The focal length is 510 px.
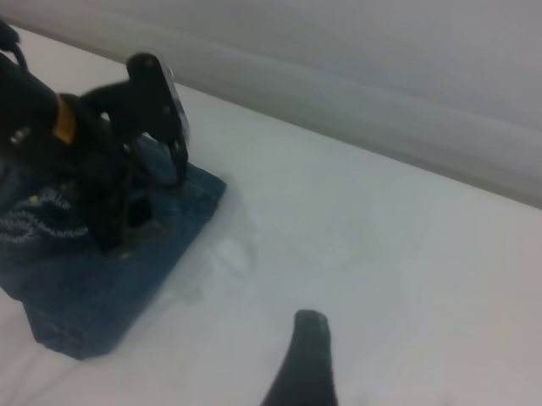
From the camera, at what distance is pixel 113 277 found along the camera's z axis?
22.53 inches

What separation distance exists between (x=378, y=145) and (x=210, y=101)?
0.835 ft

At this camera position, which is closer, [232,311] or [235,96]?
[232,311]

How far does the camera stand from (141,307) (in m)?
0.574

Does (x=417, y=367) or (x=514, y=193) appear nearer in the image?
(x=417, y=367)

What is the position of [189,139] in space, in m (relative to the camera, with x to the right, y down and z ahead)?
(-0.102, -0.090, 0.681)

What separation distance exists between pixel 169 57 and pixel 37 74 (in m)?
0.189

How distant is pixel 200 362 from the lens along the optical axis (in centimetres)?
55.8

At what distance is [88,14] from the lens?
2.524 feet

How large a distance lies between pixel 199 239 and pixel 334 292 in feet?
0.561

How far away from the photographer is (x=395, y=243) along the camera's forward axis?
60.5 cm

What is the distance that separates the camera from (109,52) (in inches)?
33.08

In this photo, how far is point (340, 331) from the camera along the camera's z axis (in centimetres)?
56.9

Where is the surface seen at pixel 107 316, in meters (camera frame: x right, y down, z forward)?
(-0.173, 0.118, 0.563)

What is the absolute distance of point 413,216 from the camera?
24.25 inches

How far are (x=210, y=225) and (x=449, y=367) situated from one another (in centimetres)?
30.9
